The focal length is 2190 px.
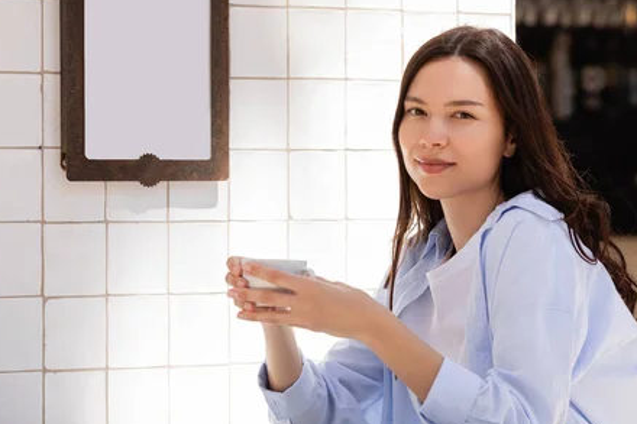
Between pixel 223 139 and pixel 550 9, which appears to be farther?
pixel 550 9

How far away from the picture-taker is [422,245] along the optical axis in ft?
13.5

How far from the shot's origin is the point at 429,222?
13.5 ft

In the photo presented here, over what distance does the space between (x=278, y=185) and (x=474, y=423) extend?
124cm

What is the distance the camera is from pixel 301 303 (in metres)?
3.34

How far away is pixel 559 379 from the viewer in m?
3.40

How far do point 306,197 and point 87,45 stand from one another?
22.2 inches

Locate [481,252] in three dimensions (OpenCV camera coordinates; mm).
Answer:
(269, 67, 3616)

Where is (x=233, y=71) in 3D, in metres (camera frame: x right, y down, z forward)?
(-0.17, -0.28, 4.44)

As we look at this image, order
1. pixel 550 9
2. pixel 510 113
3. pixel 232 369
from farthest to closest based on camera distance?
pixel 550 9
pixel 232 369
pixel 510 113

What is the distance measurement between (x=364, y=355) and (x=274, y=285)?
33.1 inches

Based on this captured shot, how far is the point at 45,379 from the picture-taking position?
429cm

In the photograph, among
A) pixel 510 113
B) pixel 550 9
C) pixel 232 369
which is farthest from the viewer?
pixel 550 9

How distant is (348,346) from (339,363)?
40 millimetres

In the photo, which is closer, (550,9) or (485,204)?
(485,204)

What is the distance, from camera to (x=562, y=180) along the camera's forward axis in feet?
12.3

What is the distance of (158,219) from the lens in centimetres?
437

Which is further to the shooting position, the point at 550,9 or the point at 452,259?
the point at 550,9

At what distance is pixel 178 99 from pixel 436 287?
0.78m

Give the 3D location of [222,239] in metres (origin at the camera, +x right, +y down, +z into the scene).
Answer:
(-0.19, 0.06, 4.42)

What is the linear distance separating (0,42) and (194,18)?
0.39m

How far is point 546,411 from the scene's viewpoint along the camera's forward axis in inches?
133

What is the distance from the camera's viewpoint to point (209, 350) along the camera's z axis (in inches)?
174
